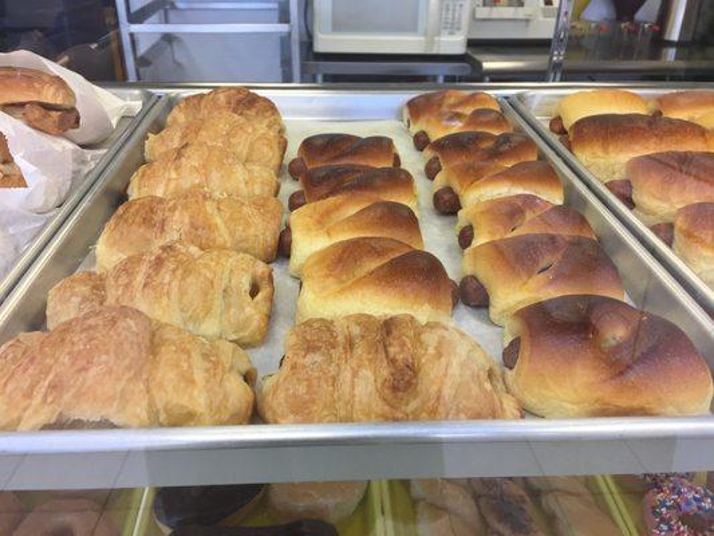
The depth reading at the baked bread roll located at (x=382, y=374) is 50.0 cm.
